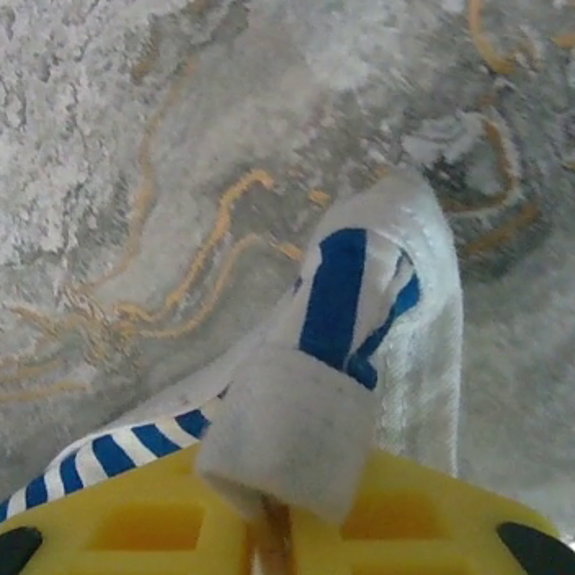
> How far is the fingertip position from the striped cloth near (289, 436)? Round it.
approximately 3 centimeters
